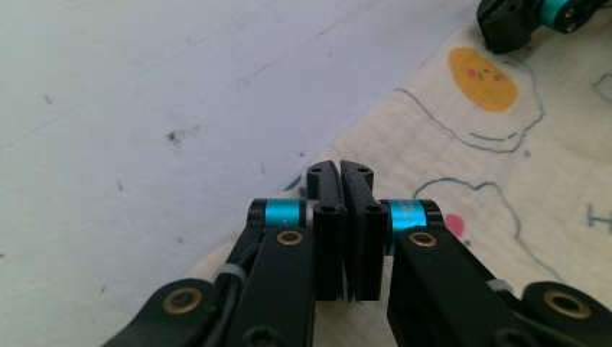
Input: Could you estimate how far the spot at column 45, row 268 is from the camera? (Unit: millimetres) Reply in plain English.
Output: The distance from the camera to the spot at column 45, row 268 is 100 millimetres.
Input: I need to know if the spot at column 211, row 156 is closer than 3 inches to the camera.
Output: No.
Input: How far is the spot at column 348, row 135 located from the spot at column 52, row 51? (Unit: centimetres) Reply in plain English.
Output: Between the spot at column 348, row 135 and the spot at column 52, row 51, the distance is 14.4 centimetres.
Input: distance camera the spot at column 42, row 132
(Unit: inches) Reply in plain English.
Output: The camera sees the spot at column 42, row 132 at a depth of 4.9 inches.
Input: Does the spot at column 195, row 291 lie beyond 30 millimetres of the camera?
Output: Yes.
